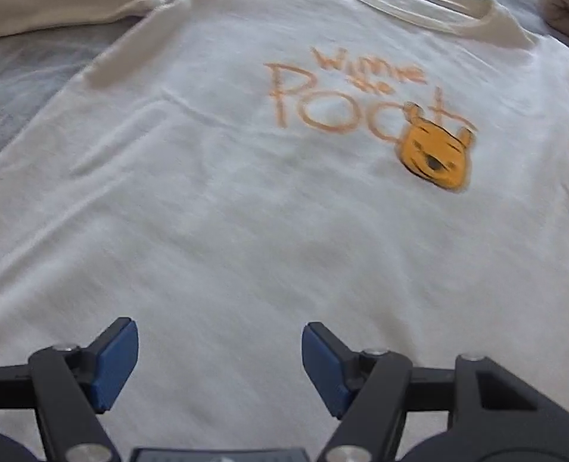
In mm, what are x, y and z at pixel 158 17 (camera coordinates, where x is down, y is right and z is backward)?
(-151, -85, -277)

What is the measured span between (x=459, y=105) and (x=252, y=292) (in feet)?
0.608

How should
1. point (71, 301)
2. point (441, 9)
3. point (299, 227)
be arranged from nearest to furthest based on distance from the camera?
point (71, 301)
point (299, 227)
point (441, 9)

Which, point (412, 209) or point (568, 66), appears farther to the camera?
point (568, 66)

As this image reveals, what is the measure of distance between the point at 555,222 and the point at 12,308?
0.289 meters

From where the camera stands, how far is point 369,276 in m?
0.202

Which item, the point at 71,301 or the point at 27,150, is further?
the point at 27,150

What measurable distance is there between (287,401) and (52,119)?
204mm

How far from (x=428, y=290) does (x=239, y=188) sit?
105 mm

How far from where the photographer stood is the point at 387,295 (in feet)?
0.650

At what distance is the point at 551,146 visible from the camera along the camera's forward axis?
0.250 meters

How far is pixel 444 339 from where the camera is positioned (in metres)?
0.190

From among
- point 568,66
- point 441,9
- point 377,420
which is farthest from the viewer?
point 441,9

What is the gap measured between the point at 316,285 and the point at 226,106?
11.7cm

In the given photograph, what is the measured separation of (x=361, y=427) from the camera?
2.66 inches

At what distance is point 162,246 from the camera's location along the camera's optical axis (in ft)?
0.654

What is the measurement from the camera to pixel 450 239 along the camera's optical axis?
0.707 feet

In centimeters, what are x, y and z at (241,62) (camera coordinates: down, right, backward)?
(-10.8, -2.5, -26.9)

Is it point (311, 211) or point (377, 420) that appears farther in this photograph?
point (311, 211)

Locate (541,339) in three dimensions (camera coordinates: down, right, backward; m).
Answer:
(0.054, 0.130, -0.191)

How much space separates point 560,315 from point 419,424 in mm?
102

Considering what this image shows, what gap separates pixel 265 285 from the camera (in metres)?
0.195

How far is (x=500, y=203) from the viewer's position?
229 mm
